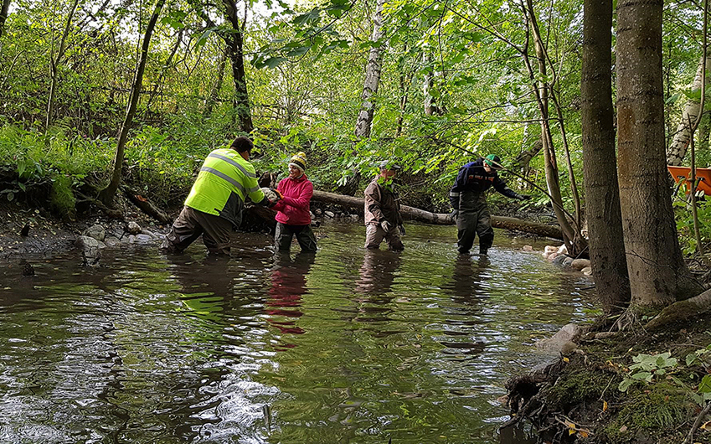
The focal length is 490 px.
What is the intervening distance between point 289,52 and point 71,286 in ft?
14.5

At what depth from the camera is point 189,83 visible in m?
13.4

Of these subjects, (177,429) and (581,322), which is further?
(581,322)

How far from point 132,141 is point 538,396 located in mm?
10652

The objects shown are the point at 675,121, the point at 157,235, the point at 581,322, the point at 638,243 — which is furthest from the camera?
the point at 675,121

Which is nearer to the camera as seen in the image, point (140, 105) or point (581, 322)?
point (581, 322)

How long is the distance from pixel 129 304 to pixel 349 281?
3.08 m

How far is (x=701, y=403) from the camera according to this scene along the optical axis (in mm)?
2028

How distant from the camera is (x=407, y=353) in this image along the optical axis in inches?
152

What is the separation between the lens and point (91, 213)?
9.47 meters

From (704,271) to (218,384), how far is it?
3732 mm

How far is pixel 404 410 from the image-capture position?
2.84m

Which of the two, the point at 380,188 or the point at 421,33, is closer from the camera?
the point at 421,33

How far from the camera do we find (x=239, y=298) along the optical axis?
5.52 metres

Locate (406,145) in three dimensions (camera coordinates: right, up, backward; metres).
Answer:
(0.63, 0.95, -6.07)

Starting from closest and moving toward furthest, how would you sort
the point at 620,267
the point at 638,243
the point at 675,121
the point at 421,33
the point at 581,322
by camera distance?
the point at 638,243 < the point at 620,267 < the point at 581,322 < the point at 421,33 < the point at 675,121

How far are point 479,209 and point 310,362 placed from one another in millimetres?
8205

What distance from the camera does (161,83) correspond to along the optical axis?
41.3 ft

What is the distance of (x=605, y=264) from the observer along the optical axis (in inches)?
143

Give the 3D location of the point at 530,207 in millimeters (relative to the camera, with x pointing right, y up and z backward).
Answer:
(7588, 640, -21412)

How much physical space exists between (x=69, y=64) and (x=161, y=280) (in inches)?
376

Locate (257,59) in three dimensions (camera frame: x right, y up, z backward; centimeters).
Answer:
(-48, 80, -240)

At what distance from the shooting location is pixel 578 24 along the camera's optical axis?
7963 millimetres
